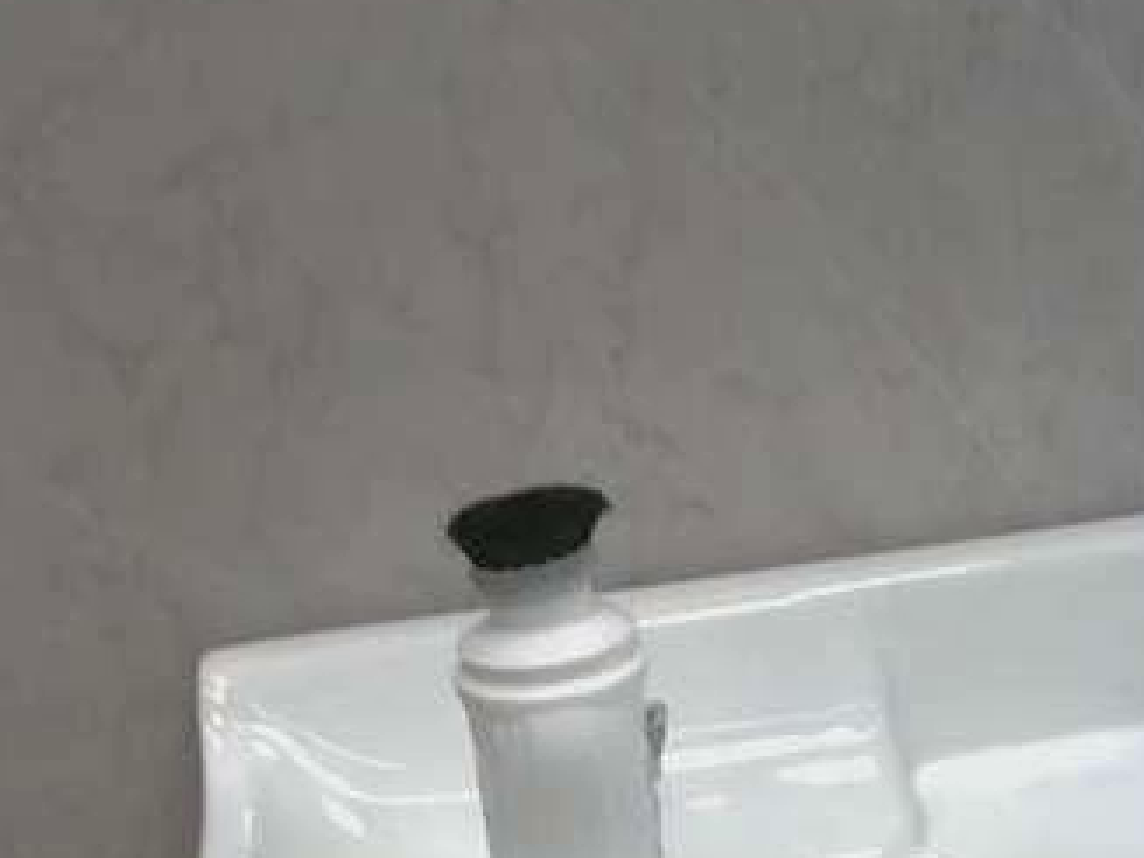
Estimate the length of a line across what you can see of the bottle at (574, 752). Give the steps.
Physical size ≈ 3.9 cm
Edges: (477, 768), (663, 738)
Size in pixels = √((663 − 477)² + (768 − 738)²) = 188 px
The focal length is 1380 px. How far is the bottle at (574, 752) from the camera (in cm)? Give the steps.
Distance from the camera = focal length × physical size ÷ size in pixels = 1380 × 3.9 ÷ 188 = 28.6 cm
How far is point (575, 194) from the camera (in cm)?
41.6
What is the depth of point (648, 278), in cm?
42.7
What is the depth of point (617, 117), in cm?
41.1
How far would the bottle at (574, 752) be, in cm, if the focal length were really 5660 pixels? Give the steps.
Distance from the camera = focal length × physical size ÷ size in pixels = 5660 × 3.9 ÷ 188 = 117.4 cm
